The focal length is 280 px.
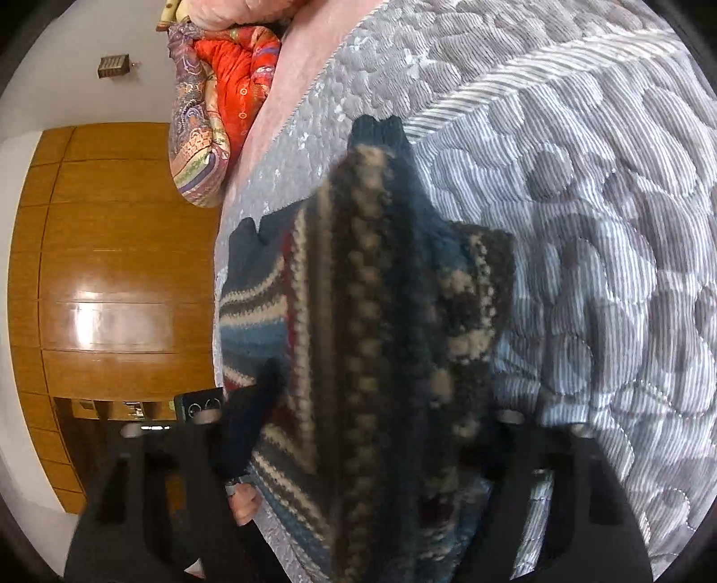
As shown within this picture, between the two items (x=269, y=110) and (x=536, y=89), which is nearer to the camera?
(x=536, y=89)

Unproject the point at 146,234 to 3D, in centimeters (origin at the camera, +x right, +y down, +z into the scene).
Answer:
(-162.6, -45.7, 159.8)

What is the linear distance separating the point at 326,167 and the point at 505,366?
0.190 meters

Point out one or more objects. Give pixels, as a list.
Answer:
- bed (605, 224)

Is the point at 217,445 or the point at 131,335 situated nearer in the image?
the point at 217,445

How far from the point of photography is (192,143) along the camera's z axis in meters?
0.492

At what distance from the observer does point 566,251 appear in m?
0.067

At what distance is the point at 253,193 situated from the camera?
0.431 m

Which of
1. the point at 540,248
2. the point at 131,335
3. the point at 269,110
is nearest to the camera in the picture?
the point at 540,248

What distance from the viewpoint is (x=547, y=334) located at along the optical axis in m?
0.073

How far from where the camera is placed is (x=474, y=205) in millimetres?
96

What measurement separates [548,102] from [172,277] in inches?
88.65

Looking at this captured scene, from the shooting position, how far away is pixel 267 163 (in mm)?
374

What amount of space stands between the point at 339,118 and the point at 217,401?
32.1 cm

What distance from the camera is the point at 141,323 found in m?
1.576

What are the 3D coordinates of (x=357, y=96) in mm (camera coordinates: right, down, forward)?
(-1, -145, 165)

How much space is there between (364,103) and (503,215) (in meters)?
0.136

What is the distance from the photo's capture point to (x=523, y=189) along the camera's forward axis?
0.257 feet
